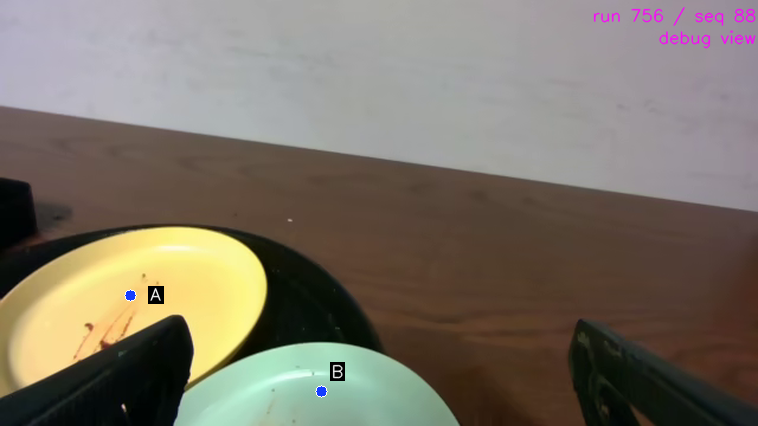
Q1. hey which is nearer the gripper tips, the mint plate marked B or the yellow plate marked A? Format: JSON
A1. {"value": "mint plate"}

